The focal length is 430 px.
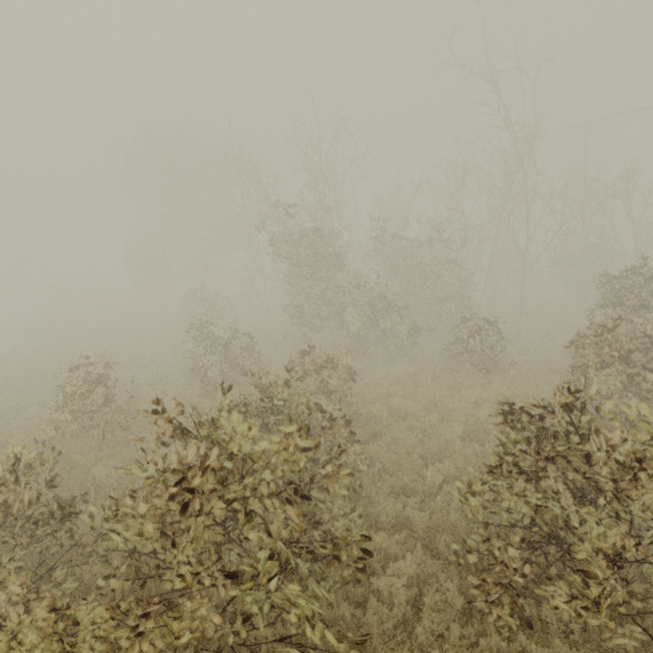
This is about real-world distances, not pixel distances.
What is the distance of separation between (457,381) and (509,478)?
317 inches

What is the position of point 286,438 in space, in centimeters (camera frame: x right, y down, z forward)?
(-45, 122, 471)

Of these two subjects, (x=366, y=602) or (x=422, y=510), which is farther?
(x=422, y=510)

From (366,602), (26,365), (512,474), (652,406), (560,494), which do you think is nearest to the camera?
(560,494)

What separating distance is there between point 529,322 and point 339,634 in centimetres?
1873

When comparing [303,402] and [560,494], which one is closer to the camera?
[560,494]

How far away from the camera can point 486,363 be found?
1399 cm

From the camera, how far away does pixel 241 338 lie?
14130 mm

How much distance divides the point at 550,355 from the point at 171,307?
88.3 feet

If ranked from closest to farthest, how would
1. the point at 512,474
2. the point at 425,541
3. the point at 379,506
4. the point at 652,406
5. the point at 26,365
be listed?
1. the point at 512,474
2. the point at 425,541
3. the point at 379,506
4. the point at 652,406
5. the point at 26,365

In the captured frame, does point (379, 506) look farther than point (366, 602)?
Yes

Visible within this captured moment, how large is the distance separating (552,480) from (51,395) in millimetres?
13974

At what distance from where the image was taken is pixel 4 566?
399 centimetres

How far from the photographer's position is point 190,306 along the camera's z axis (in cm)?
2244

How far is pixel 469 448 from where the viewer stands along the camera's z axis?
9511 millimetres

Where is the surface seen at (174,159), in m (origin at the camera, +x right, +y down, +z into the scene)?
(-11.03, -12.07, 29.67)

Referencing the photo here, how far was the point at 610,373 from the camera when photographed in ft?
29.5

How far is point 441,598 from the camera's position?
5.81 m

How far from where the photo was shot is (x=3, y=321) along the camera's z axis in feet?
110

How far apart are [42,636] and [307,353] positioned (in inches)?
313

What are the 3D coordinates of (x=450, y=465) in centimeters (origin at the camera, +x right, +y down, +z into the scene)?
(227, 256, 823)

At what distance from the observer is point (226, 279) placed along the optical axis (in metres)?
34.9

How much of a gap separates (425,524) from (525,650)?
2.08 m
